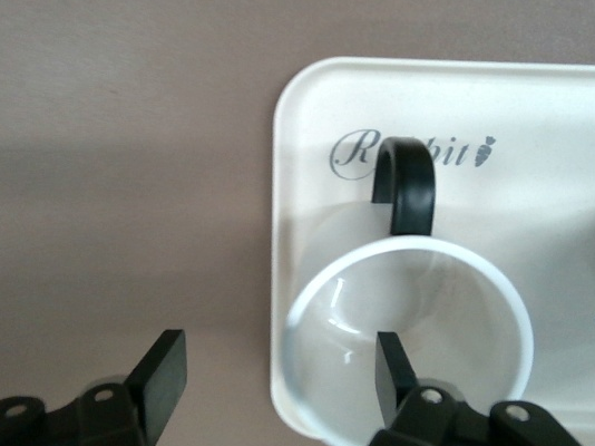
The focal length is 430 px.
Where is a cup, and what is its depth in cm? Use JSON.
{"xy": [373, 273], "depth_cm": 24.1}
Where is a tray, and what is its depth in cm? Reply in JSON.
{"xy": [546, 166], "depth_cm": 22.7}
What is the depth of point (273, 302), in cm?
24.1
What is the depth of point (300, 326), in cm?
16.1
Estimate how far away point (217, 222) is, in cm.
24.3
